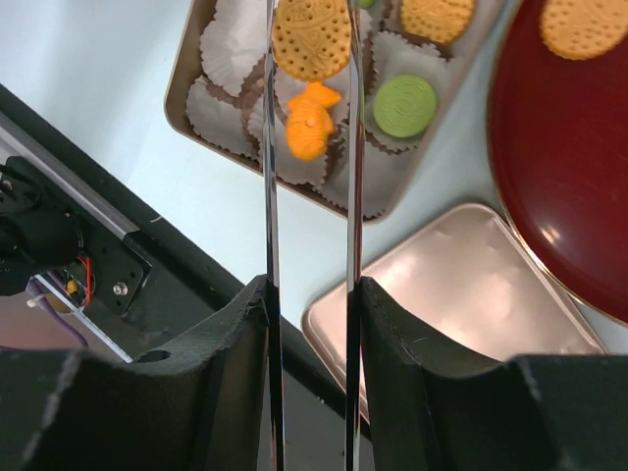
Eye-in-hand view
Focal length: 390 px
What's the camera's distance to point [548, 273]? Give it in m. Maybe 0.251 m.
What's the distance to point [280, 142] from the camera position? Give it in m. I'd say 0.293 m.
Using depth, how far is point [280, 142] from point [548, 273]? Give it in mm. Roughly 209 mm.
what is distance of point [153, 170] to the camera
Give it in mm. Roughly 361 mm from the viewpoint.
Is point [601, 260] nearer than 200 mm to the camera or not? Nope
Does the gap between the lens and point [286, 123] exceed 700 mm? Nope
